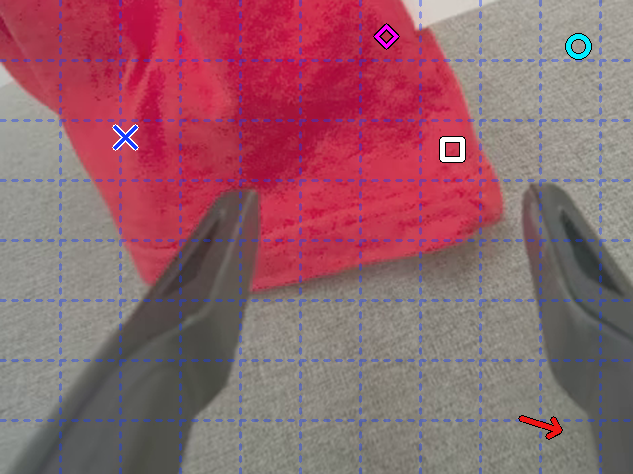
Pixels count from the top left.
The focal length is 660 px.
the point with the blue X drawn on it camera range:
20.5 cm
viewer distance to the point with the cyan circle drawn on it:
23.5 cm
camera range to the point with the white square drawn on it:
18.3 cm
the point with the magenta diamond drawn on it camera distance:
16.3 cm
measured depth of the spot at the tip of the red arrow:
15.5 cm
